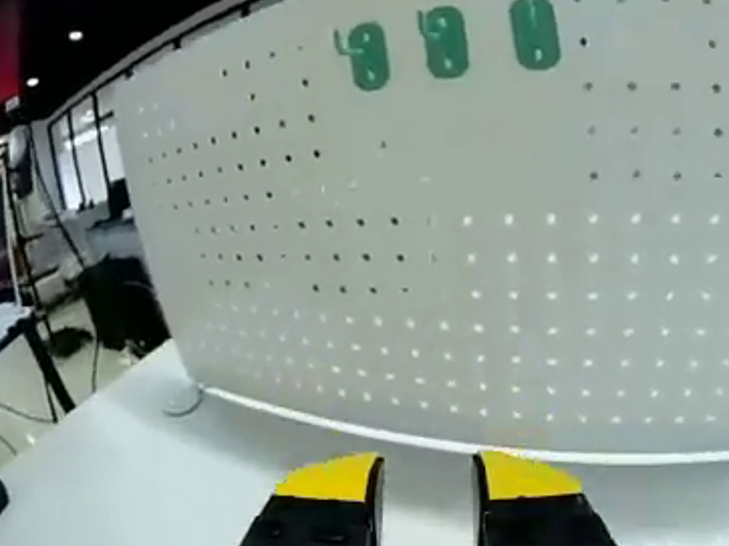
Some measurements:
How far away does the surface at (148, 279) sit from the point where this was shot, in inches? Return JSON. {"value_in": 91.5}
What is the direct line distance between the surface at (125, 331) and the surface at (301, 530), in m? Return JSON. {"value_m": 2.668}
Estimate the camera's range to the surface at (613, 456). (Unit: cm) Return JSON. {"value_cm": 27.5}
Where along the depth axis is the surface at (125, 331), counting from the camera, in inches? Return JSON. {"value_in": 90.0}
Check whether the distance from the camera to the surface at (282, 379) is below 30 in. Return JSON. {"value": true}
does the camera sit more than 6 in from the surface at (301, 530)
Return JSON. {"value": false}
